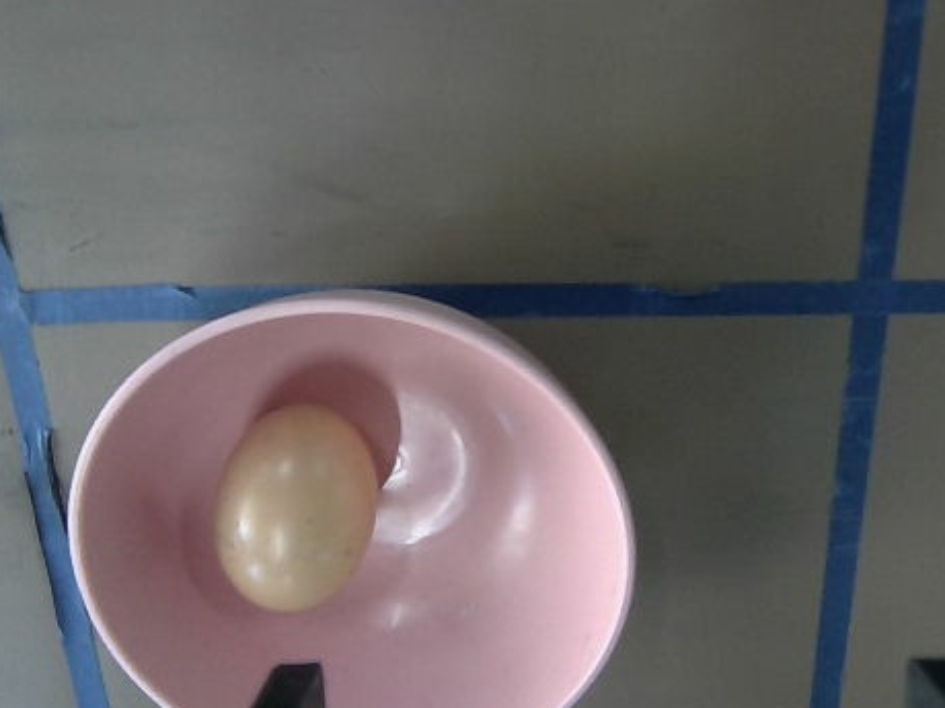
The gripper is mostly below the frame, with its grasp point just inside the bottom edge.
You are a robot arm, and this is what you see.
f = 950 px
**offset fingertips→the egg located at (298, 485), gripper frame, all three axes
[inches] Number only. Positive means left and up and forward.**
(2.9, 0.4, 3.5)

